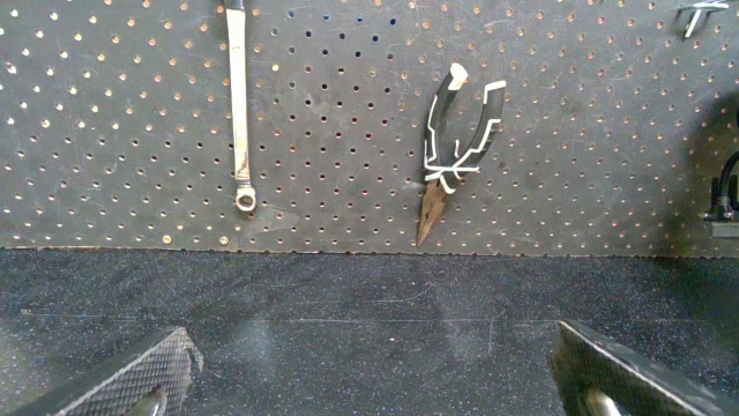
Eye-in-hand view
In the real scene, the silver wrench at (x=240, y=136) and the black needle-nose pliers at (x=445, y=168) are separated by 0.176 m, point to point.
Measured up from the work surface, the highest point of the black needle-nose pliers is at 0.172 m.
